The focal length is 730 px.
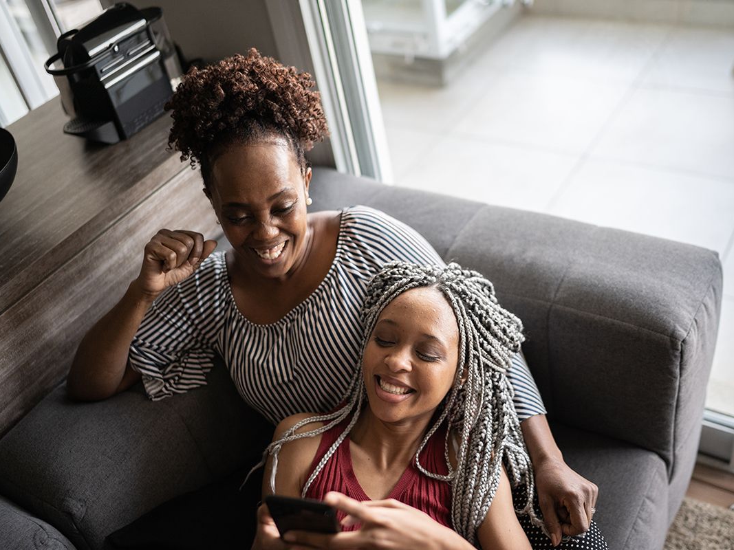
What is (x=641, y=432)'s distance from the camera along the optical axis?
142 cm

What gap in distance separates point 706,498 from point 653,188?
876 millimetres

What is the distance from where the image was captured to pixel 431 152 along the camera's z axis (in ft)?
8.47

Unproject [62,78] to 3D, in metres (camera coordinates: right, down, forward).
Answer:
(-0.67, -0.43, 1.62)

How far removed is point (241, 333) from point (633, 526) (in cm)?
80

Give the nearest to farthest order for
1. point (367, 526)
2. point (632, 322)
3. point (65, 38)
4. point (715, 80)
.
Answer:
point (367, 526), point (632, 322), point (65, 38), point (715, 80)

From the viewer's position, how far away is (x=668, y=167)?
2118mm

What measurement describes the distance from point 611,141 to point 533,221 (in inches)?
33.1

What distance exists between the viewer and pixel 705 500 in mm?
1733

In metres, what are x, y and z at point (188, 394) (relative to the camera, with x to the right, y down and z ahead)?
(-0.35, 0.24, 1.46)

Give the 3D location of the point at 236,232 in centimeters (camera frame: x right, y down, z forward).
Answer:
(-23, -7, 128)

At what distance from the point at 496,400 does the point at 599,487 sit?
0.30 meters

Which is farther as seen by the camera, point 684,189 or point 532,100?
point 532,100

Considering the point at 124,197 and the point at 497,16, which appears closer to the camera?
the point at 124,197

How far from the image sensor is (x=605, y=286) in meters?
1.38

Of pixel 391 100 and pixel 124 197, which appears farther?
pixel 391 100

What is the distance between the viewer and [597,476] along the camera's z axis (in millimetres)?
1386

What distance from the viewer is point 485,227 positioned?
1.57m

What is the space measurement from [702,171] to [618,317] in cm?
92

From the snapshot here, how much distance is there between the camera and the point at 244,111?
4.13 ft

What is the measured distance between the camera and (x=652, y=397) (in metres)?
1.36

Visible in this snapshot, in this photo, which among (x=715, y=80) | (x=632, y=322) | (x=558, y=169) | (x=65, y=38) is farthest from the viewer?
(x=558, y=169)

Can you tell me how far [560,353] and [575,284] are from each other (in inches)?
5.4
